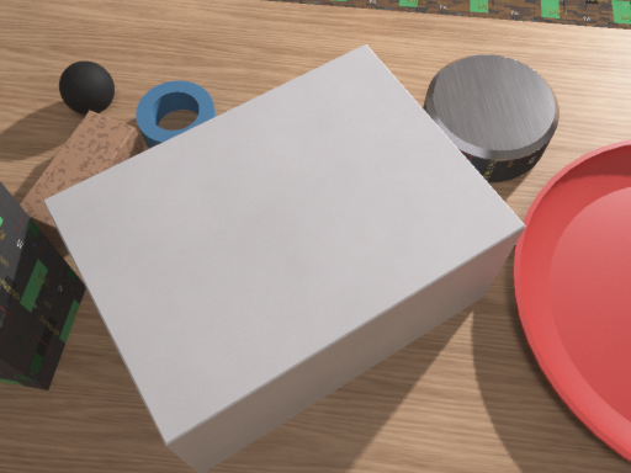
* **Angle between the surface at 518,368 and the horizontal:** 0°
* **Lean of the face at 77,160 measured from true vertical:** 90°
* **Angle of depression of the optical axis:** 63°
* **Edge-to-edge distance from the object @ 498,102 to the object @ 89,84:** 0.21 m
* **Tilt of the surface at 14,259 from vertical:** 0°
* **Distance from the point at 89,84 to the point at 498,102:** 0.26 m
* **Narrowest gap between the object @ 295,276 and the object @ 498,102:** 0.03 m
